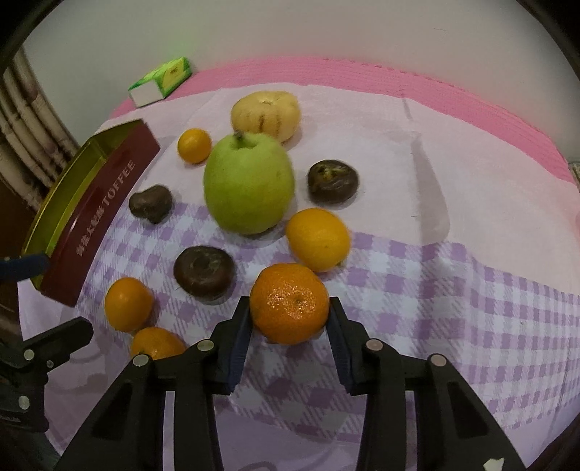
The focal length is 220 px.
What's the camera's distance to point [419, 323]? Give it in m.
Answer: Its depth is about 0.117 m.
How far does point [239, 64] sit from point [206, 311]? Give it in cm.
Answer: Just about 49.6 cm.
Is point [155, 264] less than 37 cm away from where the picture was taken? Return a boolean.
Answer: True
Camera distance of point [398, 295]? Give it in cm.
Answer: The camera is 12.8 cm from point [398, 295].
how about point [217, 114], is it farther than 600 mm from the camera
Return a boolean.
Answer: False
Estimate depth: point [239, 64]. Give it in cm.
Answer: Point [239, 64] sits about 35.9 cm away.
